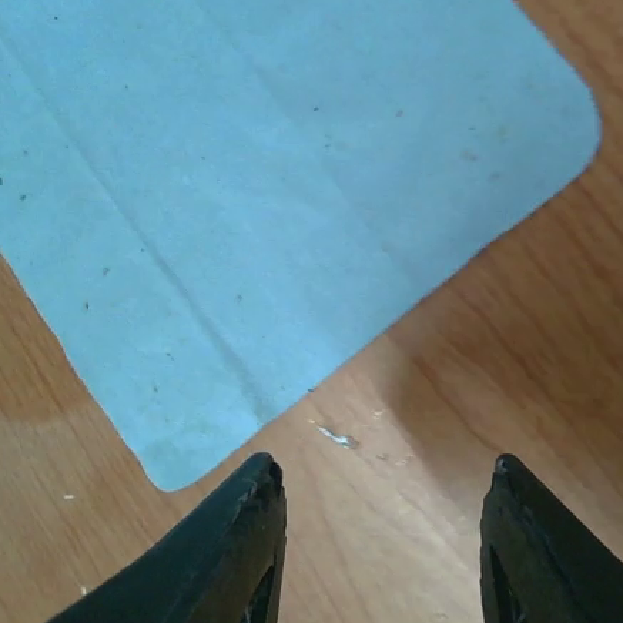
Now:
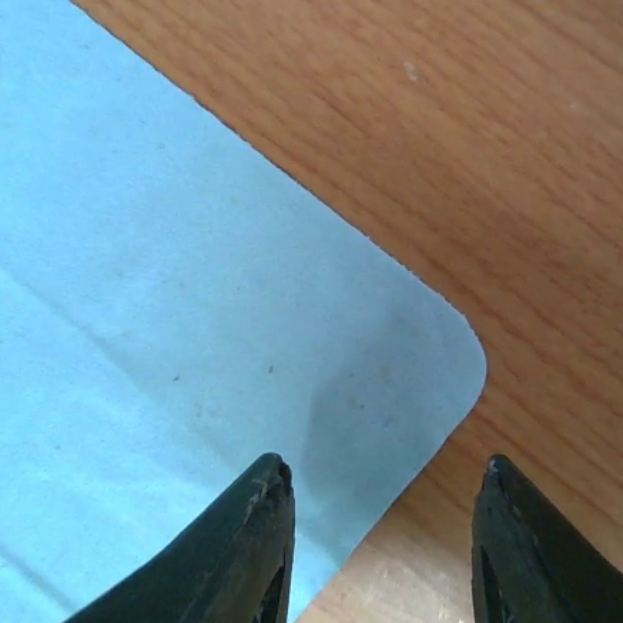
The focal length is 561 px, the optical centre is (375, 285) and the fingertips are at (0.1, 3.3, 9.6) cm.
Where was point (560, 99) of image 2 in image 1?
out of view
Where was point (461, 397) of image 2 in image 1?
[566, 165]
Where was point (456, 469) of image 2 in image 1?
[547, 237]
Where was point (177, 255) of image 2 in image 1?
[340, 0]
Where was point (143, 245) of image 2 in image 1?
out of view
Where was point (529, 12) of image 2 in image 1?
out of view
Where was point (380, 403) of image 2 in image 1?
[490, 159]
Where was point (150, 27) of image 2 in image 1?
out of view
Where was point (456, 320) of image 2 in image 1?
[580, 92]
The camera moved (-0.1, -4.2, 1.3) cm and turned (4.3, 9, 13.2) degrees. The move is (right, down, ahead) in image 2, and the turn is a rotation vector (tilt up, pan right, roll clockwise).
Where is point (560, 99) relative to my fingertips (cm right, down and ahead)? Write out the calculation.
Match in image 1: out of view, so can't triangulate
Depth ≈ 9.9 cm
Right of the camera = (x - centre x) * depth / focal length = (560 - 375) * 9.9 / 561 = 3.3 cm
Down from the camera = (y - centre y) * depth / focal length = (99 - 285) * 9.9 / 561 = -3.3 cm
Offset = (right, down, depth) - fingertips = (3.3, -3.3, 9.9) - (0.1, 3.3, 9.6) = (3.2, -6.6, 0.3) cm
Between the fingers? no
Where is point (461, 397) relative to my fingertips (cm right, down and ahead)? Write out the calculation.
Match in image 1: (566, 165)
Lens distortion: small
Without the rotation = (566, 165) rotated by (-4.3, -9, -13.2) degrees = (445, 183)
Disparity in y = 183 - 397 = -214 px
Pixels from centre = 183 - 285 = -102 px
Depth = (focal length * move down - pixels from centre * move ahead) / disparity = (561 * (-4.2) - (-102) * 1.3) / (-214) = (-2356.2 - (-132.6)) / (-214) = -2223.6 / (-214) = 10.4 cm
Right of the camera = (x - centre x) * depth / focal length = (461 - 375) * 10.4 / 561 = 1.6 cm
Down from the camera = (y - centre y) * depth / focal length = (397 - 285) * 10.4 / 561 = 2.1 cm
Offset = (right, down, depth) - fingertips = (1.6, 2.1, 10.4) - (0.1, 3.3, 9.6) = (1.5, -1.2, 0.8) cm
Between the fingers? maybe
